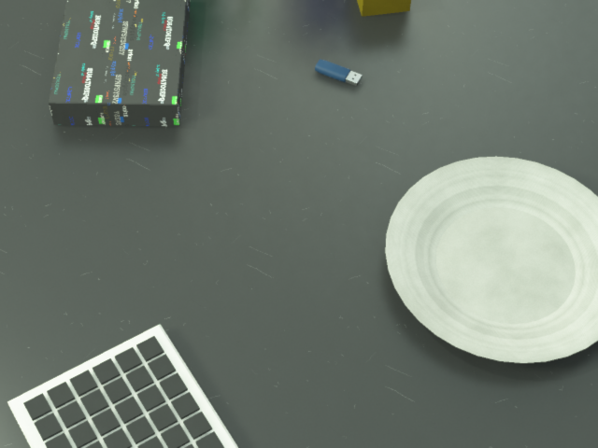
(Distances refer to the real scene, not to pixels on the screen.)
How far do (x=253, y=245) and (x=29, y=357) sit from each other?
20.5 centimetres

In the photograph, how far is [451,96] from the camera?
3.397 ft

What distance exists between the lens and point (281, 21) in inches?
42.83

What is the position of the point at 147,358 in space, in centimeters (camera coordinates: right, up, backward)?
(-11.7, -10.4, -85.2)

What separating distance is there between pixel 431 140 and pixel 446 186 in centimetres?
6.5

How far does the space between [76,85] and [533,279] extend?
0.438 meters

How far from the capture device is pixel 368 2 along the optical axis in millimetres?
1079

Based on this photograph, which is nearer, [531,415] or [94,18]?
[531,415]

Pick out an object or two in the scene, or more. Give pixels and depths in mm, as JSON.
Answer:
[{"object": "plate", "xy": [499, 259], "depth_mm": 926}, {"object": "plug", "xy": [337, 72], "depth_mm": 1038}]

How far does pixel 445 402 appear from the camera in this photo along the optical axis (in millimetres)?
853

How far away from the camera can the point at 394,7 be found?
1.090 m

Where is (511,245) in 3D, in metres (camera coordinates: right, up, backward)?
(0.180, -0.019, -0.934)

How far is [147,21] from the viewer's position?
1.041 metres

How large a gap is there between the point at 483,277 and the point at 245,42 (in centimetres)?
34.0

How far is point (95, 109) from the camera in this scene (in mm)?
989

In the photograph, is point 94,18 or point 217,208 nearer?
point 217,208

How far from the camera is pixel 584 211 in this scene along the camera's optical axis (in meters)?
0.943

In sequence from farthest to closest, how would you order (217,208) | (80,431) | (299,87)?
(299,87)
(217,208)
(80,431)
